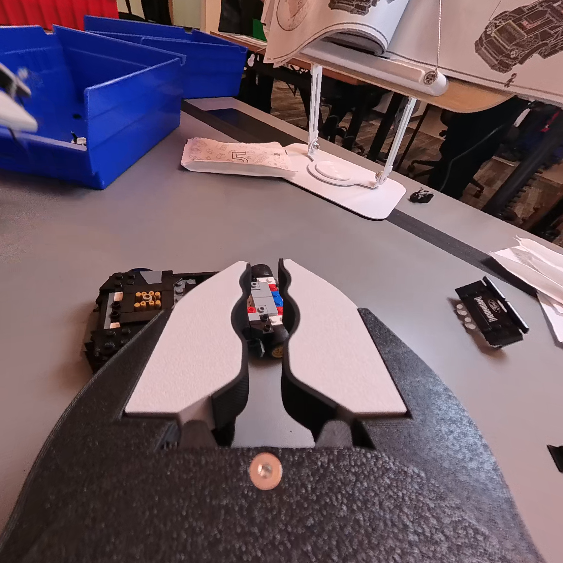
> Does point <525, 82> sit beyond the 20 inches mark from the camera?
no
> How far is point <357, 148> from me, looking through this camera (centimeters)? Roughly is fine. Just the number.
268
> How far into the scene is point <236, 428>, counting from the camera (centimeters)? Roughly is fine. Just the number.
16
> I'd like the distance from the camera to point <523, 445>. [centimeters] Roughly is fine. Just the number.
20
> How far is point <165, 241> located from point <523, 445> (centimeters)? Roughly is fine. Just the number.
33
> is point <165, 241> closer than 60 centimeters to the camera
yes
